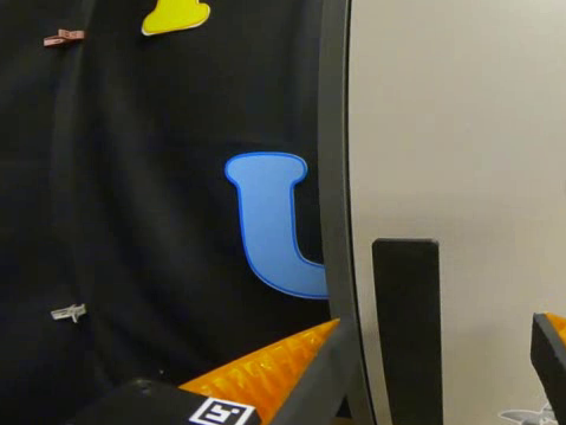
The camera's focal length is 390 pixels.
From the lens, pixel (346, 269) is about 8.1 inches away.
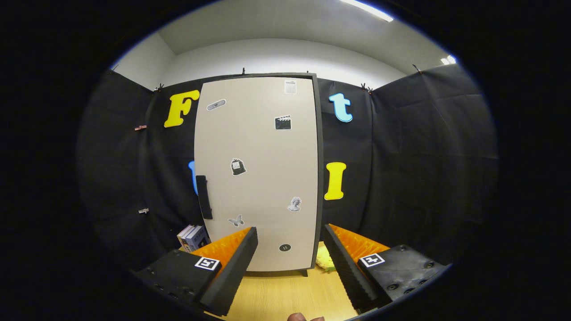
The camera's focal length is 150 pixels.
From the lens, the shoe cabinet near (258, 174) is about 13.4 inches away.
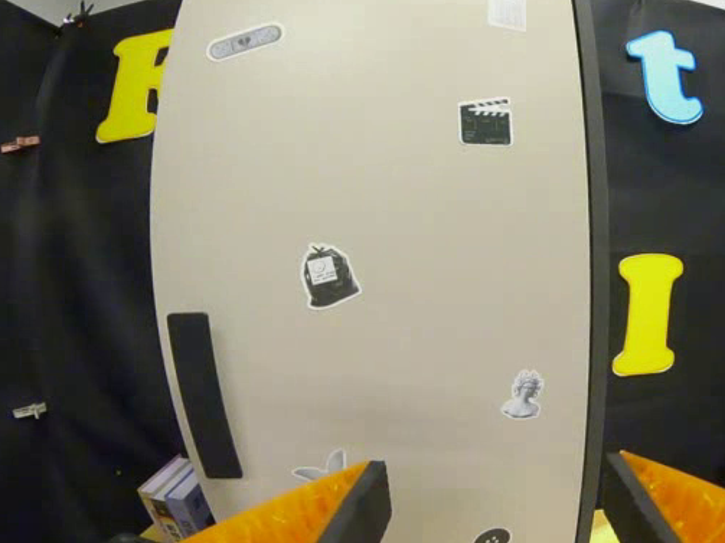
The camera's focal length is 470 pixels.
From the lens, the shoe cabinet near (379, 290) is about 12.6 inches away.
